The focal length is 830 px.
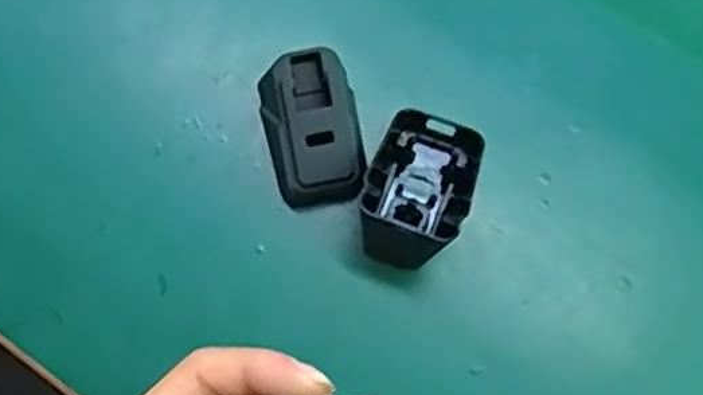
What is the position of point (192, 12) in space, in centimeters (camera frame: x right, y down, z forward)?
(-8.0, -9.3, 41.3)

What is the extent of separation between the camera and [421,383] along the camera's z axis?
1.197 ft

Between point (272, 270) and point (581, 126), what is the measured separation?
6.36 inches

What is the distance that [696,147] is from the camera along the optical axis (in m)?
0.41

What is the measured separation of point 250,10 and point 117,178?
0.357 feet

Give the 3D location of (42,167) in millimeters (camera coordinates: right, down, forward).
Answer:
(-148, -15, 384)

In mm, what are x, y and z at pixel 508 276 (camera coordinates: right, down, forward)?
(70, 35, 380)

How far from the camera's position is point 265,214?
0.38 meters

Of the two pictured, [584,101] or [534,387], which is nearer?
[534,387]

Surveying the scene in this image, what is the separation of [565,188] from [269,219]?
137 mm

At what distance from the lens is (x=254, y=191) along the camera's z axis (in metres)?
0.38

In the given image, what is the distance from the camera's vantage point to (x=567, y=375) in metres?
0.37

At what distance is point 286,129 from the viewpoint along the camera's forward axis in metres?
0.37

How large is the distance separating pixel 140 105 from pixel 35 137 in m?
0.05

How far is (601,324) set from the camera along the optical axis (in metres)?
0.38

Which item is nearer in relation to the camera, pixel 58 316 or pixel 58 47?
pixel 58 316

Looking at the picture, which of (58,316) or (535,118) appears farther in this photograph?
(535,118)

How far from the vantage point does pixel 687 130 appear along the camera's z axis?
1.341 feet

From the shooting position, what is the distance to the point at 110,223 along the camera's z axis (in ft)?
1.23

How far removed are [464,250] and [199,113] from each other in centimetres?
14.0

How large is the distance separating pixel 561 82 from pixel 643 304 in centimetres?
11.1
